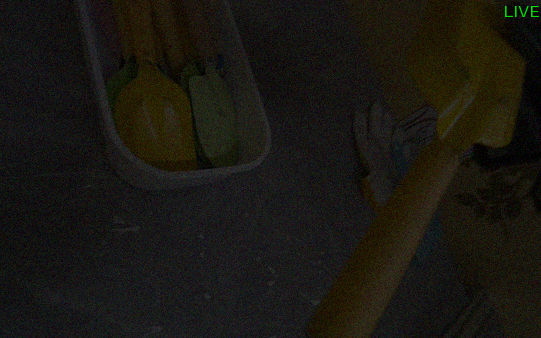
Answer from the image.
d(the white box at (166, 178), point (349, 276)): 16 centimeters
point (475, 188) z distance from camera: 64 centimeters
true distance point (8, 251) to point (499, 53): 33 centimeters
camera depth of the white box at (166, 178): 23 centimeters
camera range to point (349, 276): 13 centimeters
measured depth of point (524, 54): 17 centimeters
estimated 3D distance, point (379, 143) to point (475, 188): 24 centimeters
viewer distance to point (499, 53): 16 centimeters
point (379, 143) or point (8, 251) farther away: point (379, 143)
